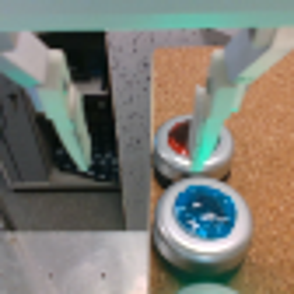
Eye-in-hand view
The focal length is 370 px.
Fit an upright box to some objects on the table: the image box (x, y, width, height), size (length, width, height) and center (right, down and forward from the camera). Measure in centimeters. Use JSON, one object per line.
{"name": "round silver tin", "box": [154, 178, 98, 98], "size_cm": [6.4, 6.3, 4.1], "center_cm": [3.7, 6.0, 26.0]}

